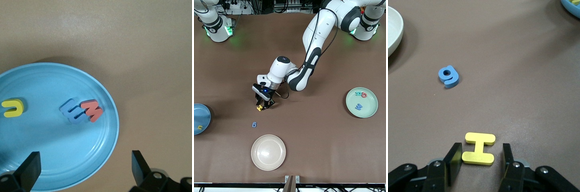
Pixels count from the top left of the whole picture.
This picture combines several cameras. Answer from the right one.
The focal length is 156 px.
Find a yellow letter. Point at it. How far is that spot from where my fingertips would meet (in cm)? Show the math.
Where the fingertips would meet: pixel (481, 156), depth ≈ 16.4 cm
Yellow letter: pixel (479, 149), depth ≈ 15.4 cm
Ahead = object depth - fingertip depth = 15.4 - 16.4 = -1.0 cm
Right of the fingertips ≈ -0.2 cm
Down from the fingertips ≈ -1.1 cm
Distance = √(ahead² + right² + down²) = √((-1.0)² + (-0.2)² + (-1.1)²) = 1.5 cm
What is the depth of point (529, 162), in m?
0.16
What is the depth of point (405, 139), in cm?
16.7
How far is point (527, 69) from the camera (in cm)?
23.0
